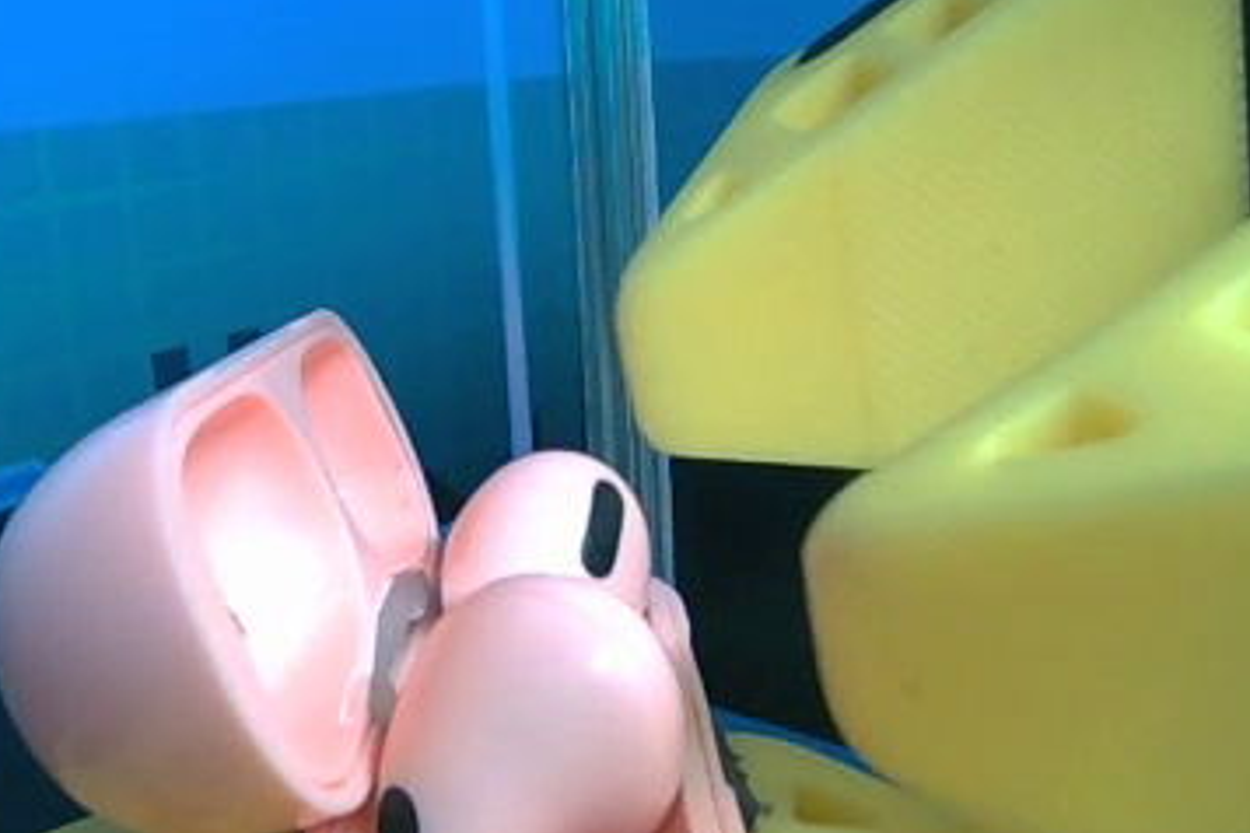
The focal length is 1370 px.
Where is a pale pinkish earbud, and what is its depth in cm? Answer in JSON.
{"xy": [533, 747], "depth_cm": 6.2}
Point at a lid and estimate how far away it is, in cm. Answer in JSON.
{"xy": [208, 642], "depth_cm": 5.6}
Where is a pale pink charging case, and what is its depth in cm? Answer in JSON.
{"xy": [131, 649], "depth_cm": 5.7}
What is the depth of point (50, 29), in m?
0.578
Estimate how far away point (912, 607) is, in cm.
6.3
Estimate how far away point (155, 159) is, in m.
0.622
